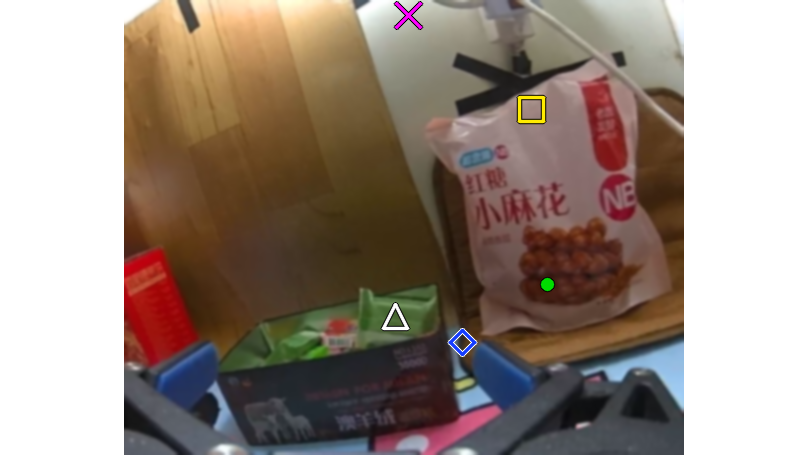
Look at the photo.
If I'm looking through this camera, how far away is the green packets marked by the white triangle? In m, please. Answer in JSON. {"estimate_m": 0.366}
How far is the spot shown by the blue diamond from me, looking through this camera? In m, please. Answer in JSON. {"estimate_m": 0.405}
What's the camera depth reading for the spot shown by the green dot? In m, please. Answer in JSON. {"estimate_m": 0.355}
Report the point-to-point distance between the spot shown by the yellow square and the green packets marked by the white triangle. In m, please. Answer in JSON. {"estimate_m": 0.238}
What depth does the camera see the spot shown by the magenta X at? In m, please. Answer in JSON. {"estimate_m": 0.406}
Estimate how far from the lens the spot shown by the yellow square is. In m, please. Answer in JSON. {"estimate_m": 0.354}
